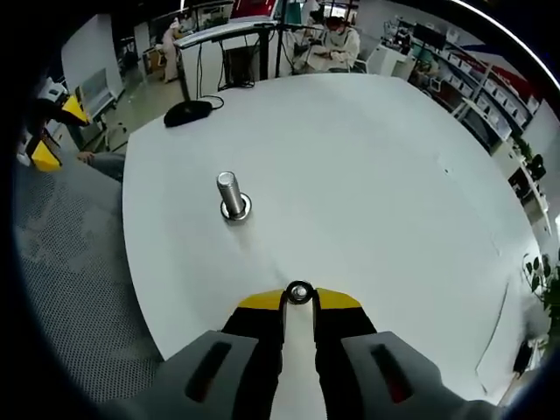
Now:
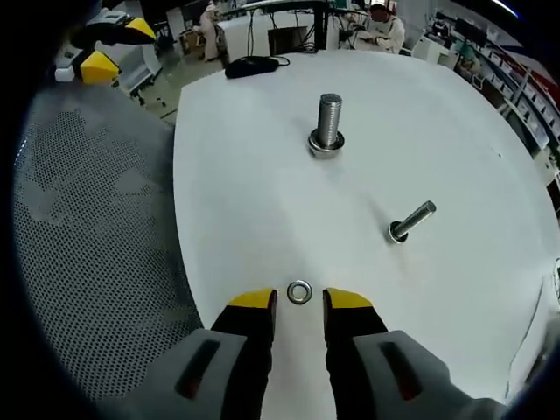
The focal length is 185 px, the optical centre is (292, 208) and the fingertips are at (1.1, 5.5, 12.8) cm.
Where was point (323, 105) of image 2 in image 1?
[221, 185]
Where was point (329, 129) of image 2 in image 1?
[233, 201]
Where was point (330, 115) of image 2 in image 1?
[230, 192]
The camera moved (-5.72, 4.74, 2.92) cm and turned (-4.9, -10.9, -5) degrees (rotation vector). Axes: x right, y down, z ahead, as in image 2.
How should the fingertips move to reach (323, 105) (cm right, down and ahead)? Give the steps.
Match in image 1: (221, 185)
Lens distortion: too large to triangulate
Estimated depth: about 13.5 cm
Right of the camera: about 2.5 cm
Down from the camera: about -8.5 cm
Offset = (right, down, depth) - fingertips = (2.5, -8.5, 13.5) - (1.1, 5.5, 12.8) = (1.4, -14.0, 0.7) cm
Between the fingers? no
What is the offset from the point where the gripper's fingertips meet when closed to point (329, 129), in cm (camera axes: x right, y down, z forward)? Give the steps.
Match in image 1: (233, 201)
Lens distortion: too large to triangulate
Estimated depth: about 15.7 cm
Right of the camera: about 3.4 cm
Down from the camera: about -7.2 cm
Offset = (right, down, depth) - fingertips = (3.4, -7.2, 15.7) - (1.1, 5.5, 12.8) = (2.3, -12.7, 2.9) cm
Between the fingers? no
